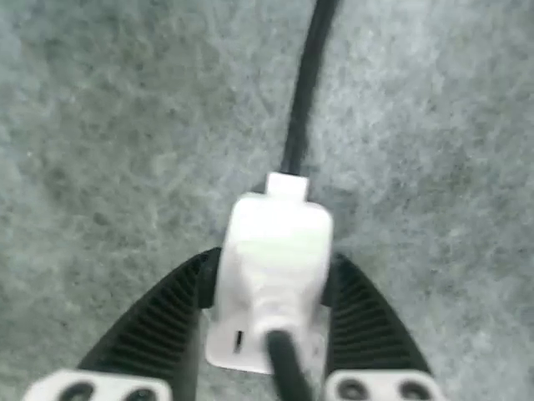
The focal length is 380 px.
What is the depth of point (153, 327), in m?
0.09
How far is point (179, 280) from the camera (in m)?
0.11
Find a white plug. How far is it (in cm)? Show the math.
Location: (275, 256)
Edge pixels: (220, 264), (324, 282)
Span in the image = sqrt((324 - 220)^2 + (282 - 264)^2) = 106 px
True span ≈ 3.0 cm
Distance from the camera = focal length * true span / span in the image = 380 * 3.0 / 106 = 10.8 cm
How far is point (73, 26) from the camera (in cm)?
10.5
